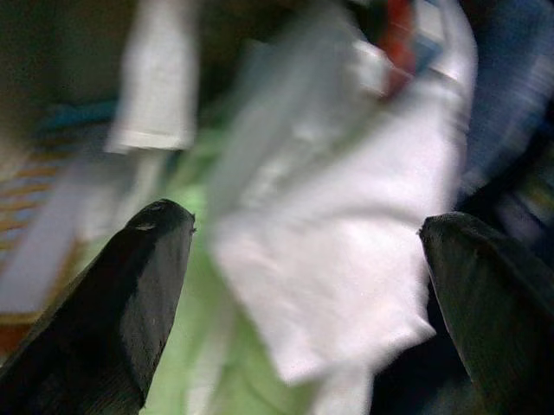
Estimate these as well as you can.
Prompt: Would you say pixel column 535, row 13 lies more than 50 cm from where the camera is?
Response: no

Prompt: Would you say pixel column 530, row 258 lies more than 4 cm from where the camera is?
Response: yes

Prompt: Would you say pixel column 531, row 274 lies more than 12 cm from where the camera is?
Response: no

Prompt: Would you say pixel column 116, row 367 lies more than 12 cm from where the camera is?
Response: no

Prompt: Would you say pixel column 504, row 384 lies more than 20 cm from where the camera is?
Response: no

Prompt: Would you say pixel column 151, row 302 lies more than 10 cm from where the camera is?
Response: no

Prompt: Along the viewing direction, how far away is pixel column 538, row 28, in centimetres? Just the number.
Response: 23.2

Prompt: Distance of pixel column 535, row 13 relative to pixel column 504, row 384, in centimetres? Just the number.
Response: 26.5

